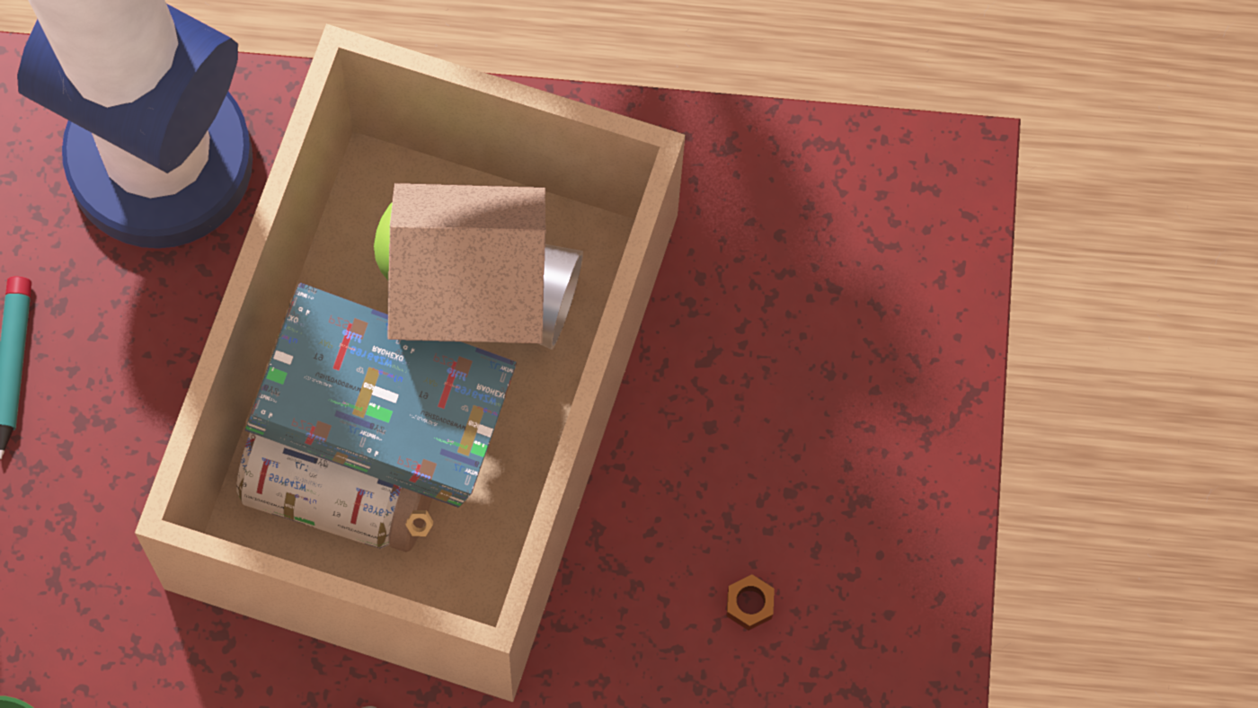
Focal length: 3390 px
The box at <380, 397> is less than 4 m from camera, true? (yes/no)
yes
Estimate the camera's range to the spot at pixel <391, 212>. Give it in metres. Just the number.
2.25
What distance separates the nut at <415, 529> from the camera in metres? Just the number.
2.34
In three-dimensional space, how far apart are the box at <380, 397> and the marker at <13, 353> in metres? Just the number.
0.31
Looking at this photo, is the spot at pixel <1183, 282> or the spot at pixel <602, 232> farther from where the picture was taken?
spot at pixel <1183, 282>
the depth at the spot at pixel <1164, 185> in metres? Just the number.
3.47
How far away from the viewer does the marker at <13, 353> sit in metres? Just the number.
2.43
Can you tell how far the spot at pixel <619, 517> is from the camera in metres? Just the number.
2.42
